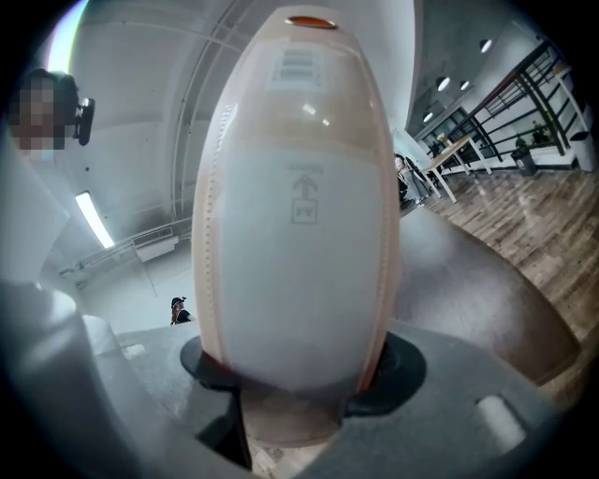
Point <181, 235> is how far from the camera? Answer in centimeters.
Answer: 276.1
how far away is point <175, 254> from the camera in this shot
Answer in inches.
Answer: 117.0
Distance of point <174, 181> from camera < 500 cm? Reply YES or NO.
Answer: YES
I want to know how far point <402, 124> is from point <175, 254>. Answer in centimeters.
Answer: 793.2
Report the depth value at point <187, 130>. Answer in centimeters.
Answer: 153.3
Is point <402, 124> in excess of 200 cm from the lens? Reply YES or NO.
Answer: YES
